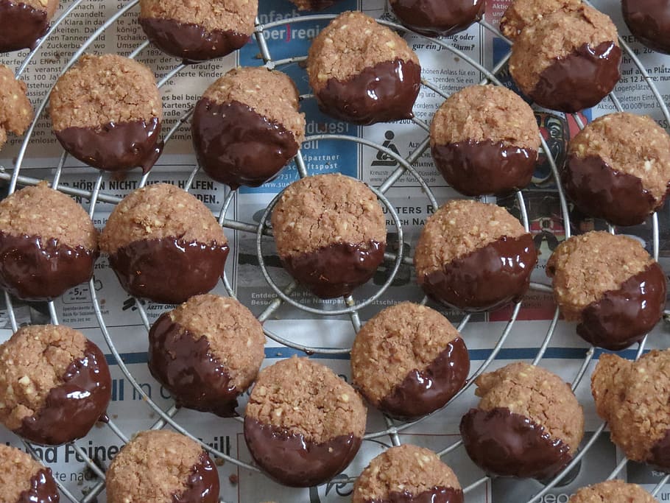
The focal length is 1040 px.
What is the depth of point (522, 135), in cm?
38.5
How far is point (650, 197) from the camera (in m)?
0.384
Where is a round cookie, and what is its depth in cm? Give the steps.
Pixel: (165, 244)
Edge pixels: (112, 211), (218, 278)
Span in the image = sqrt((218 - 112)**2 + (278 - 211)**2) = 125 px
Physical span ~ 4.5 cm
Distance from the camera = focal length * physical span / span in the image = 1040 * 4.5 / 125 = 37.4 cm
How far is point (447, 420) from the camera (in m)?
0.399
